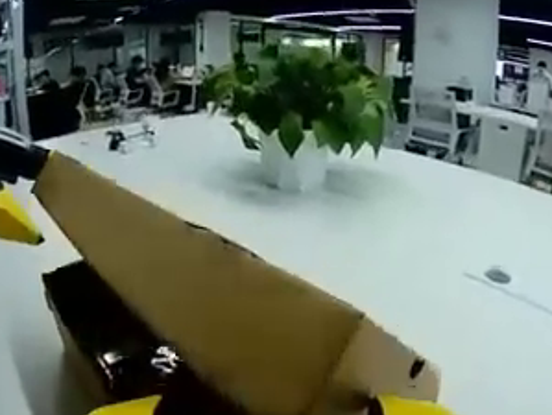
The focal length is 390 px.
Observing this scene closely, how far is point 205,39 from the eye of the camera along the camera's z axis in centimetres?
614.0

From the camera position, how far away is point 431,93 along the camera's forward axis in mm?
3229

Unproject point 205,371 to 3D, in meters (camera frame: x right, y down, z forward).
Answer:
(-0.020, 0.047, 0.104)

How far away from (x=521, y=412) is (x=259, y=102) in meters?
0.633

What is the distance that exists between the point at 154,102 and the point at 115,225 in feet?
20.282

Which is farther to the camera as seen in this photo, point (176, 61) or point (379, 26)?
point (176, 61)

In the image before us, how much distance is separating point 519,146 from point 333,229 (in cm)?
272.9

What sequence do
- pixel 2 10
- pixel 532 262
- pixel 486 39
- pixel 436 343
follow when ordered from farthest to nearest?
pixel 486 39 > pixel 2 10 > pixel 532 262 > pixel 436 343

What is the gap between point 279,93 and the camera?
0.681 metres

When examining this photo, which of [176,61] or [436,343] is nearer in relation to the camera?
[436,343]

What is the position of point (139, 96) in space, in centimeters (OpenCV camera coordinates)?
(-224.9, -186.7, 601.2)

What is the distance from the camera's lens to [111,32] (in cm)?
587.6

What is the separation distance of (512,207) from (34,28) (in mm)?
7216

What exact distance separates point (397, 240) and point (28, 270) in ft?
1.833

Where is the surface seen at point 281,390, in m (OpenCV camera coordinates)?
(0.002, 0.045, 0.089)

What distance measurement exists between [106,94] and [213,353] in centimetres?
669.8

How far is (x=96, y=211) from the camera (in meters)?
0.183

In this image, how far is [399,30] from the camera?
5608 mm

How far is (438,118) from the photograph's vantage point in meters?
3.233

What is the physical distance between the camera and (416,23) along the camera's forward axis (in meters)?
5.199

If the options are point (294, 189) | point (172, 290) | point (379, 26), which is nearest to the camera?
point (172, 290)

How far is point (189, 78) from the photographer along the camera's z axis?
5.927m

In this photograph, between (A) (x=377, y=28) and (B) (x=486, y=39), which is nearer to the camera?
(B) (x=486, y=39)
